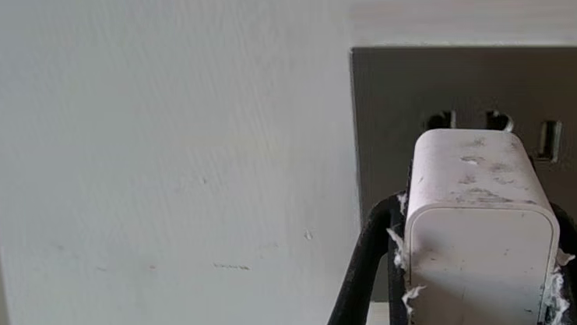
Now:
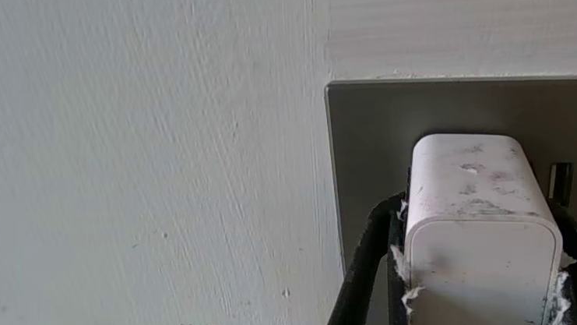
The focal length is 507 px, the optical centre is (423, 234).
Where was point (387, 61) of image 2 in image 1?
[402, 29]
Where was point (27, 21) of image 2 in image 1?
out of view
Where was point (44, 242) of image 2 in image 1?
[99, 187]
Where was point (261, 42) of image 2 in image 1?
[294, 11]
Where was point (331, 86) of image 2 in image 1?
[354, 49]
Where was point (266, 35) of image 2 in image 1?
[299, 5]
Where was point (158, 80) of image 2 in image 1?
[204, 43]
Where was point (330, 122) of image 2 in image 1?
[352, 81]
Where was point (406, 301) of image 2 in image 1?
on the gripper
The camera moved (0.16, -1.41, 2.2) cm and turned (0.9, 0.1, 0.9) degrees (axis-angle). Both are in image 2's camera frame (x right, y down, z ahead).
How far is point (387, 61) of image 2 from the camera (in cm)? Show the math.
Match in image 1: (402, 29)
Lens distortion: small
Without the rotation = (402, 29) rotated by (-0.9, -0.1, -0.9) degrees = (398, 39)
Disparity in y = 39 − 61 = -22 px
Pixels from centre = 39 − 234 = -195 px
Depth = (focal length × move down − pixels from centre × move ahead) / disparity = (507 × (-1.41) − (-195) × 2.2) / (-22) = (-714.87 − (-429)) / (-22) = -285.87 / (-22) = 13.0 cm
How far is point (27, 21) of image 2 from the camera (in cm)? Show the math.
Match in image 1: out of view, so can't triangulate
Depth by eye ≈ 12.3 cm
